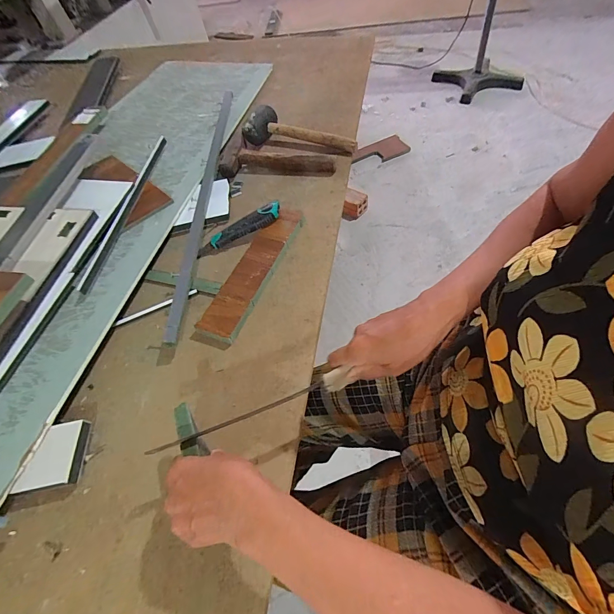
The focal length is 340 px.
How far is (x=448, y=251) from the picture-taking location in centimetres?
120.1

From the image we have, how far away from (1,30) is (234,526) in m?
1.735

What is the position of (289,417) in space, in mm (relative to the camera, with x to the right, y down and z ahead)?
(-20, 134, 439)

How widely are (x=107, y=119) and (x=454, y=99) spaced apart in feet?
5.178

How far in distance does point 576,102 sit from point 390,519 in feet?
6.309

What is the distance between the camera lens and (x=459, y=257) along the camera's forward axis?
118.3cm

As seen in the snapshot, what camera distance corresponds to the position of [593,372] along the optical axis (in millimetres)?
196

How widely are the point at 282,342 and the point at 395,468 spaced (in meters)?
0.219

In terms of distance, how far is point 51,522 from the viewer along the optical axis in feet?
1.350

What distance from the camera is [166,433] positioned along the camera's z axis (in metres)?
0.443

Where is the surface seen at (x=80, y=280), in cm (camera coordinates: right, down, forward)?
(-34.4, -4.4, 55.0)

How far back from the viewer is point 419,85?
1.746 metres

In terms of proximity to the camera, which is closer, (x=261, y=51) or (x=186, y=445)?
(x=186, y=445)

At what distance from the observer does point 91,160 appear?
725mm

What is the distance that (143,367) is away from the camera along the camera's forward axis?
505mm

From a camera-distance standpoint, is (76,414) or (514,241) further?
(76,414)

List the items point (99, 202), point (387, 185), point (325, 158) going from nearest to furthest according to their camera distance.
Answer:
point (99, 202) → point (325, 158) → point (387, 185)

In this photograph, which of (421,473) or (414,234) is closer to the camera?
(421,473)

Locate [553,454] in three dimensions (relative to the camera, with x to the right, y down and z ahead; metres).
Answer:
(0.155, 0.092, 0.213)

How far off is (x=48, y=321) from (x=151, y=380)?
0.574 ft

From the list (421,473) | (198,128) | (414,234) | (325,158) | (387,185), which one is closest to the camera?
(421,473)

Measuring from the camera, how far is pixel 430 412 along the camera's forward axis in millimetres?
386

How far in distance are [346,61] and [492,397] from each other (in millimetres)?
1016
